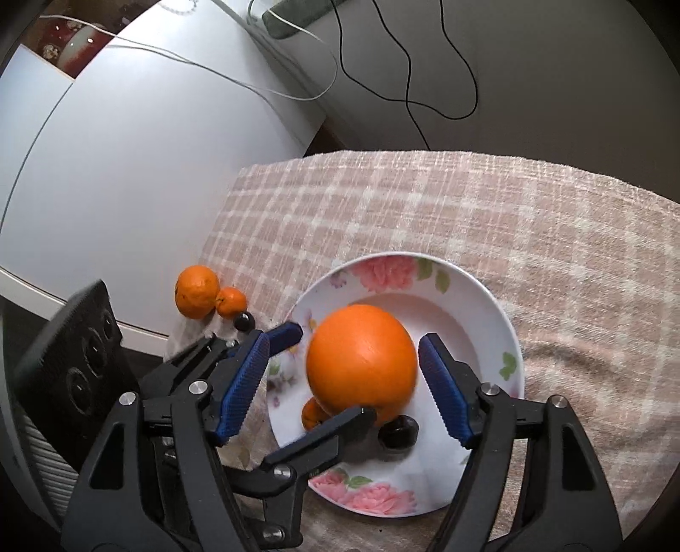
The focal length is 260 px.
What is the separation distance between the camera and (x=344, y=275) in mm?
187

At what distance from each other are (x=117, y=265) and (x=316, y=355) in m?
0.41

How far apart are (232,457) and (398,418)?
0.681 ft

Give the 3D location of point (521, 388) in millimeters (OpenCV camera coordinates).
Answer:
(91, 61, 100)

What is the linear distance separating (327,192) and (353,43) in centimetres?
31.6

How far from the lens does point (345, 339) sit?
0.11m

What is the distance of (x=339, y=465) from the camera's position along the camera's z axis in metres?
0.14

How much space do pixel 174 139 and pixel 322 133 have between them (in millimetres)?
403

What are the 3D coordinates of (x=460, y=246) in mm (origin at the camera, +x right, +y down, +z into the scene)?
(89, -17, 180)

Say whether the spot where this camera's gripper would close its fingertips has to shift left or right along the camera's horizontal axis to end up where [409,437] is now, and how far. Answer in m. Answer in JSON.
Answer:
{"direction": "right", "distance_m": 0.040}

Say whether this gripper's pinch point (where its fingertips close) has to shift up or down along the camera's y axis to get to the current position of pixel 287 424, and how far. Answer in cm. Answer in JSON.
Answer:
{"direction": "down", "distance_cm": 8.2}

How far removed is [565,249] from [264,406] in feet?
0.94

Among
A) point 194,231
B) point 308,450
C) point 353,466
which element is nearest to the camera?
point 308,450

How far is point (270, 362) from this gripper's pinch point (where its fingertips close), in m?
0.09

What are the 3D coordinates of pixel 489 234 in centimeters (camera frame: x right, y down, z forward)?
(10.9, -2.6, 17.0)

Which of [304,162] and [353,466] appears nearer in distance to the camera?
[353,466]

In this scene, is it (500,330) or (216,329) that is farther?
(216,329)

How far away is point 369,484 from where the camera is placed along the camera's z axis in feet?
0.42

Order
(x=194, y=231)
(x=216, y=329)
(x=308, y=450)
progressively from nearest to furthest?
(x=308, y=450) → (x=216, y=329) → (x=194, y=231)

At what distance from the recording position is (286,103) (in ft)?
1.62

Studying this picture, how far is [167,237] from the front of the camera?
0.38 meters

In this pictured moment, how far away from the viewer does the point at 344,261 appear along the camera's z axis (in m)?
0.23

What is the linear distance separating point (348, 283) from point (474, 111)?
0.46 meters

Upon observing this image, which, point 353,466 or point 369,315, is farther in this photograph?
point 353,466

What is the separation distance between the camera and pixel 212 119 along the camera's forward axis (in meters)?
0.39

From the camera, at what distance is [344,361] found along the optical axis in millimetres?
106

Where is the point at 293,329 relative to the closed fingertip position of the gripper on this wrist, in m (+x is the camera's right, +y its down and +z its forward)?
(-0.033, 0.003, 0.037)
